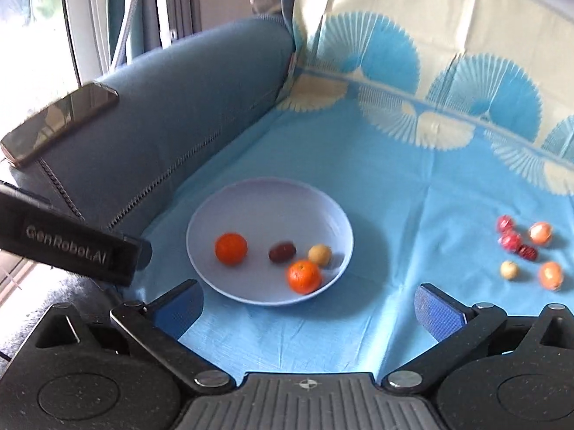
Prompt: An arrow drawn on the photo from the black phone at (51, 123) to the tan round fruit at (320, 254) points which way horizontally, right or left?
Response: Right.

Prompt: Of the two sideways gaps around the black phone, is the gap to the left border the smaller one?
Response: Yes.

